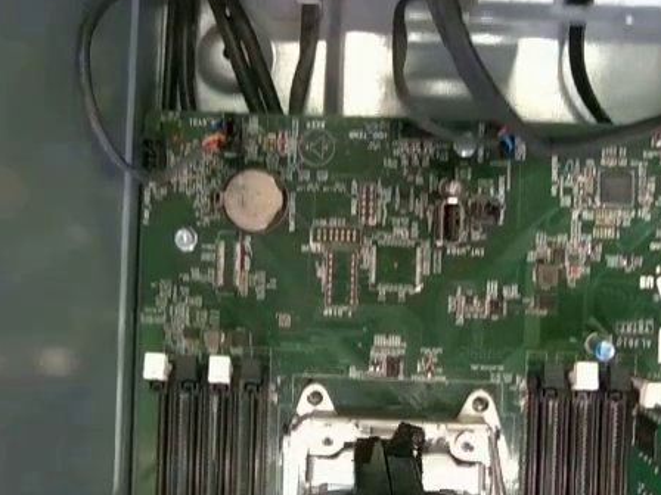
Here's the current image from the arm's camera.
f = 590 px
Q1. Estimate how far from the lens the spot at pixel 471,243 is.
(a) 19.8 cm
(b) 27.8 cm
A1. a

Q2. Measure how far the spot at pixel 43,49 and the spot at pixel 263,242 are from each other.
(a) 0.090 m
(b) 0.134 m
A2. a

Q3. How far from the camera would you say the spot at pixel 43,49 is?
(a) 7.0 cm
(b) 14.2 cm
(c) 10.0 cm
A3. b

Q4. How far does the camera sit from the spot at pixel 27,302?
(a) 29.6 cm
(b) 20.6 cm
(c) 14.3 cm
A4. c

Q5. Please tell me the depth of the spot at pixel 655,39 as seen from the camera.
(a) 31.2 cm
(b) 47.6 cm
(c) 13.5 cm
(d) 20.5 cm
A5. d

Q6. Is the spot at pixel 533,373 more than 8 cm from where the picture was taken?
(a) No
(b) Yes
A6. b

